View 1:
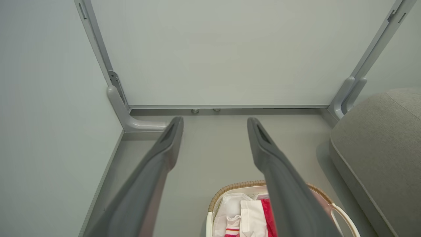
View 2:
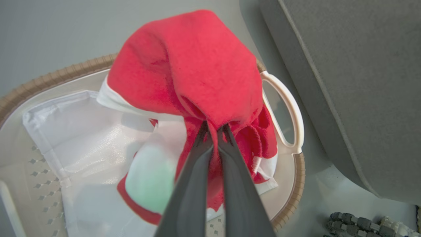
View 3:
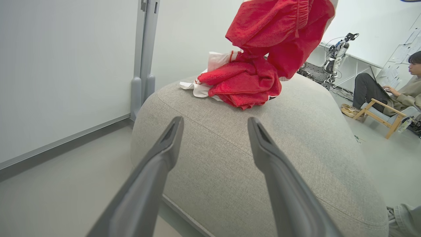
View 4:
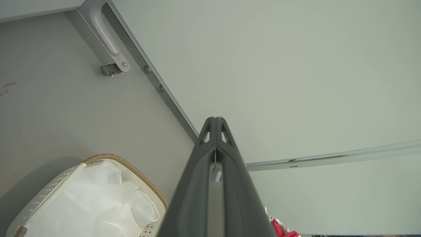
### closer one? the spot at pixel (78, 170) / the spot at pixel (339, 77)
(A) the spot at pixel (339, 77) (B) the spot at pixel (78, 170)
(B) the spot at pixel (78, 170)

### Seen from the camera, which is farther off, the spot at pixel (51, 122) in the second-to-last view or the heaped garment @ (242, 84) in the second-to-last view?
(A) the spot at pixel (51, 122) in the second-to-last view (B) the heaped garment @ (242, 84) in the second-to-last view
(A) the spot at pixel (51, 122) in the second-to-last view

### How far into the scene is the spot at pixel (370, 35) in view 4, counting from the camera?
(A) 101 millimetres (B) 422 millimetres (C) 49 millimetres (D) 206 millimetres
(B) 422 millimetres

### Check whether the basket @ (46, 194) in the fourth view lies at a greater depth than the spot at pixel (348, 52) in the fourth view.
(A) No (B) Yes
(A) No

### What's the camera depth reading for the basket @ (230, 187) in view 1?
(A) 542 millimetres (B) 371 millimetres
(B) 371 millimetres

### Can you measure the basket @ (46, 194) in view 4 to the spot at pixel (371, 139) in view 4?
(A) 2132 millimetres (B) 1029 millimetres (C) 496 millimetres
(B) 1029 millimetres

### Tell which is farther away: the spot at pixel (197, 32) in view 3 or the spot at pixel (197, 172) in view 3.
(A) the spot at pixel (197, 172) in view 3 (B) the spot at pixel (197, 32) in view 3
(B) the spot at pixel (197, 32) in view 3

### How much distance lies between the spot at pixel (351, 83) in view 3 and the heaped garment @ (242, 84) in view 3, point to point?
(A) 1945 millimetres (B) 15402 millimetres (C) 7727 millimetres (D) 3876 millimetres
(D) 3876 millimetres

